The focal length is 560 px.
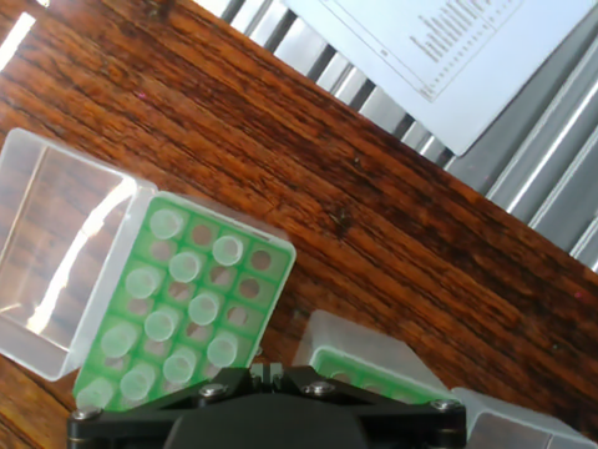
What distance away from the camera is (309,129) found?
435 mm

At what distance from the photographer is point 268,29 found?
1.417 feet

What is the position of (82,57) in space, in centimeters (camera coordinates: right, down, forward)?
(-16.7, -12.9, 43.0)

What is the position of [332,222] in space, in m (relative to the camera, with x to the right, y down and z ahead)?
(0.026, -0.001, 0.440)

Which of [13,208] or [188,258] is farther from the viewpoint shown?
[13,208]

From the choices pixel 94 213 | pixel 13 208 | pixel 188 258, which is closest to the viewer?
pixel 188 258

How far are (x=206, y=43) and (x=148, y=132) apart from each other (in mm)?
82

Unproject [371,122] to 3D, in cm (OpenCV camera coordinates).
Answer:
(5.6, -7.8, 43.5)

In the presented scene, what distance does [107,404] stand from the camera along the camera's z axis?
0.303 metres

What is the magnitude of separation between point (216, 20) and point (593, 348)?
0.386 m

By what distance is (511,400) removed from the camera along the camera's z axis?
1.470 ft

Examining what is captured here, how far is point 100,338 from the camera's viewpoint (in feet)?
1.006

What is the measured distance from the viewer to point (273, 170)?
43.8 cm

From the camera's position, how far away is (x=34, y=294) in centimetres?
40.2

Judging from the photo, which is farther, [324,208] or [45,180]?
[324,208]

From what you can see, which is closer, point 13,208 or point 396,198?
point 13,208

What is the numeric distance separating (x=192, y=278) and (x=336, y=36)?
0.238 metres

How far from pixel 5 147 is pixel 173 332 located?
0.151m

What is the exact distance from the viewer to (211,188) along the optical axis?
0.438 m

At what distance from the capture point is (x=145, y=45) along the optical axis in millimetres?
431

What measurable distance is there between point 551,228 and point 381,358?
0.631 ft

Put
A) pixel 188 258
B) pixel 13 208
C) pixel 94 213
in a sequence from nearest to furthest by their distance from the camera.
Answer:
pixel 188 258 → pixel 13 208 → pixel 94 213

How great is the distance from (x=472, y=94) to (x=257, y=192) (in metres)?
0.181
